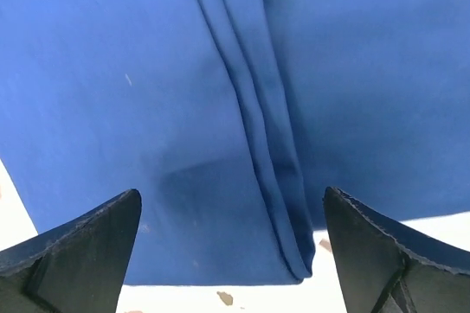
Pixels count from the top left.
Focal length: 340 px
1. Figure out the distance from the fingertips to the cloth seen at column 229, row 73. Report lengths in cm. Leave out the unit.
5.2
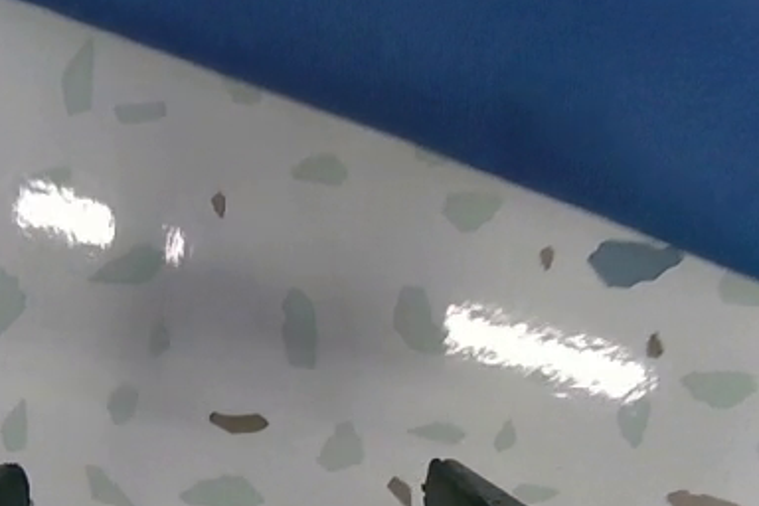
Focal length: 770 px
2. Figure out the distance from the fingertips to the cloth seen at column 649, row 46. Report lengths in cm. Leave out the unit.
11.3
